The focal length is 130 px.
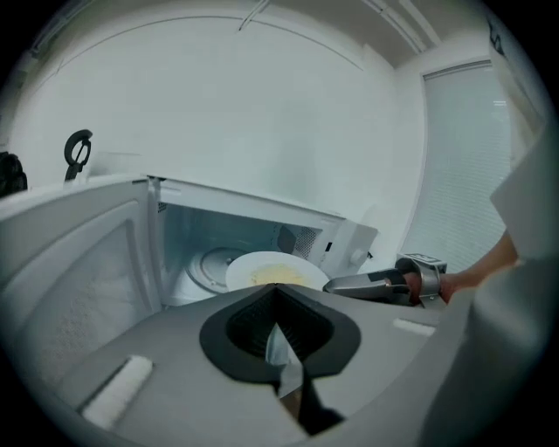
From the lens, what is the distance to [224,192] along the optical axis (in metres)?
0.17

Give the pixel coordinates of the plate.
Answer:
(274, 271)

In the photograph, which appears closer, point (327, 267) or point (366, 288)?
point (366, 288)

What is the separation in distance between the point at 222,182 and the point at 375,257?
1.10 m

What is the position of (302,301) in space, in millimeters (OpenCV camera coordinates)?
(16, 52, 78)

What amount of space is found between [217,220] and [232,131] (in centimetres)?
42.1

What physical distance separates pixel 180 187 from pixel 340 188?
0.79 meters

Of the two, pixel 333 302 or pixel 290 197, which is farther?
pixel 290 197

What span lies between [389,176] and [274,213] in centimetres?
107.0

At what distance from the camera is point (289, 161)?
62.6cm

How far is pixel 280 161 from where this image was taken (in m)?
0.61

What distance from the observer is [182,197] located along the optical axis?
6.07 inches

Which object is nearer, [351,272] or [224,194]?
[224,194]

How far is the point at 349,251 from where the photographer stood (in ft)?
0.84

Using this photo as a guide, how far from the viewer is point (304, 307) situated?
7.4 cm

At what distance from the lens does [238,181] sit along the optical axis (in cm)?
59.4

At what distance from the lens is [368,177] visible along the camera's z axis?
0.77 metres

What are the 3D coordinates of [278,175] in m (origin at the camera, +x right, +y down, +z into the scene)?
(-0.003, -0.230, 0.634)
